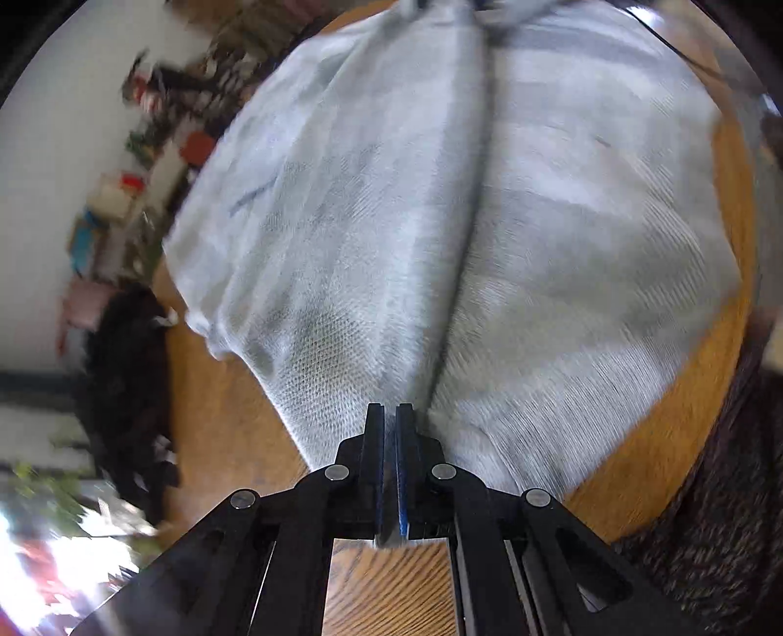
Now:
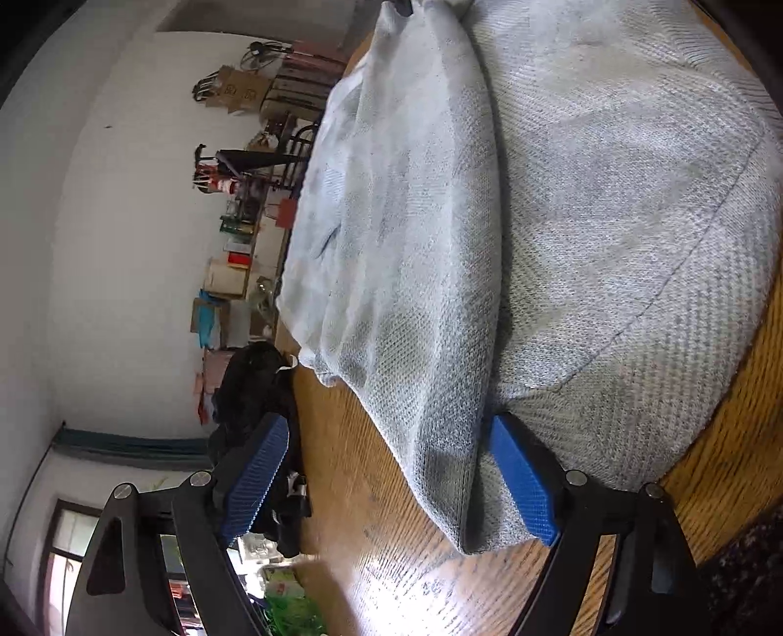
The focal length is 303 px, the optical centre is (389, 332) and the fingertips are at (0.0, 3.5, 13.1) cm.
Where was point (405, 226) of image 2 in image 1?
[349, 223]
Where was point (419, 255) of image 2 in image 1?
[359, 260]
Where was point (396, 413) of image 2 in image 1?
[310, 413]
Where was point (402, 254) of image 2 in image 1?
[338, 251]
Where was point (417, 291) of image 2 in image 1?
[348, 296]
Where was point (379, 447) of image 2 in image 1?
[271, 434]
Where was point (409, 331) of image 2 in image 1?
[333, 334]
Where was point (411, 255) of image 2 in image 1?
[349, 257]
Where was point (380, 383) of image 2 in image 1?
[295, 380]
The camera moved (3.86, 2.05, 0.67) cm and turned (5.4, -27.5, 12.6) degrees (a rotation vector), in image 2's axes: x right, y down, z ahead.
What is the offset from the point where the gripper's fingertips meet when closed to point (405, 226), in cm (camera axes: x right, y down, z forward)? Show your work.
Match in image 1: (349, 223)
Lens distortion: small
Without the rotation = (349, 223) rotated by (-5.4, 27.5, -12.6) degrees = (476, 246)
Parallax in x = 476 - 405 = 71 px
Pixels from centre = 476 - 389 = 87 px
Depth = (focal length · move right - pixels from centre · move ahead) / parallax = (303 · 3.86 - 87 · 0.67) / 71 = (1169.58 - 58.29) / 71 = 1111.29 / 71 = 15.7 cm
Right of the camera ≈ 0.9 cm
Down from the camera ≈ -5.7 cm
From the fingertips = (right, down, depth) - fingertips = (0.9, -5.7, 15.7) - (0.0, 3.5, 13.1) = (0.9, -9.2, 2.6) cm
Between the fingers? no
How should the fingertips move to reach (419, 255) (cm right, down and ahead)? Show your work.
Match in image 1: (359, 260)
Lens distortion: small
Without the rotation = (359, 260) rotated by (-5.4, 27.5, -12.6) degrees = (495, 278)
Parallax in x = 495 - 419 = 76 px
Pixels from centre = 495 - 389 = 106 px
Depth = (focal length · move right - pixels from centre · move ahead) / parallax = (303 · 3.86 - 106 · 0.67) / 76 = (1169.58 - 71.02) / 76 = 1098.56 / 76 = 14.5 cm
Right of the camera = (x - centre x) · depth / focal length = (419 - 389) · 14.5 / 303 = 1.4 cm
Down from the camera = (y - centre y) · depth / focal length = (255 - 332) · 14.5 / 303 = -3.7 cm
From the fingertips = (right, down, depth) - fingertips = (1.4, -3.7, 14.5) - (0.0, 3.5, 13.1) = (1.4, -7.2, 1.4) cm
Between the fingers? no
